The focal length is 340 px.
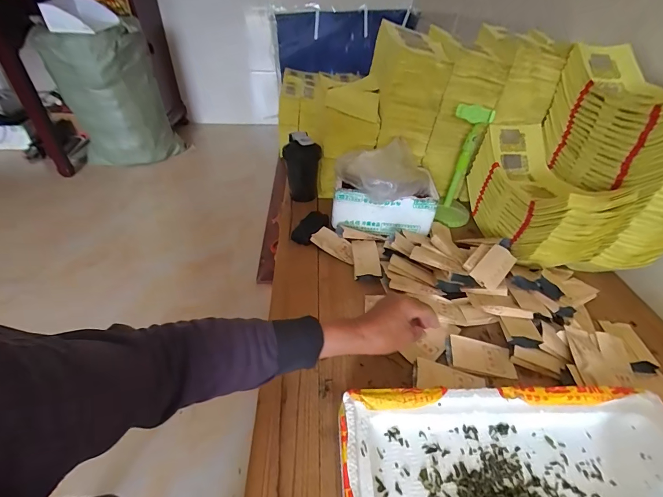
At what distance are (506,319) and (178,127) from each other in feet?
7.44

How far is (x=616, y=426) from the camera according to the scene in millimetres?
460

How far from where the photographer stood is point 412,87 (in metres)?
0.73

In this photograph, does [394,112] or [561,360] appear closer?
[561,360]

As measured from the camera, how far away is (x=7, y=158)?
1.83 metres

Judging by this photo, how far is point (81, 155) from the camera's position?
6.113 feet

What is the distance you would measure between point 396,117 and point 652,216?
0.51 meters

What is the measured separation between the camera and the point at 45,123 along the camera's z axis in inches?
67.61

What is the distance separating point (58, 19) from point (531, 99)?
165.9 cm

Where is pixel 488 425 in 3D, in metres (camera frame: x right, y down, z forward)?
(0.207, 0.234, 0.448)

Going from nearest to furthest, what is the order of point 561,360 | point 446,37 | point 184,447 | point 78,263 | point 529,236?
point 561,360, point 529,236, point 446,37, point 184,447, point 78,263

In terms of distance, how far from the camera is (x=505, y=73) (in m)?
0.73

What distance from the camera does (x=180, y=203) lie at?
1704 millimetres

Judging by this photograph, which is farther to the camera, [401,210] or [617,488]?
[401,210]

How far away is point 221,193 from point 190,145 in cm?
54.8

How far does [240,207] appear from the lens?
171.6 centimetres

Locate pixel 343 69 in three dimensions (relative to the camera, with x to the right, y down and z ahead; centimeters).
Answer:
(9.7, -139.4, 263.0)

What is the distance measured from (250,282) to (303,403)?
0.95 m

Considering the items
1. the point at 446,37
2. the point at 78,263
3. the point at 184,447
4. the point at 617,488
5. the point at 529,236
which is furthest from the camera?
the point at 78,263

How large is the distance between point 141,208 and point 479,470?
69.00 inches

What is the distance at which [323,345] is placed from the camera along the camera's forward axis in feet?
1.39

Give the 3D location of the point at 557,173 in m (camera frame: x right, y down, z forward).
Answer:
(0.506, -0.167, 0.757)

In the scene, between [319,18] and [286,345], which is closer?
[286,345]
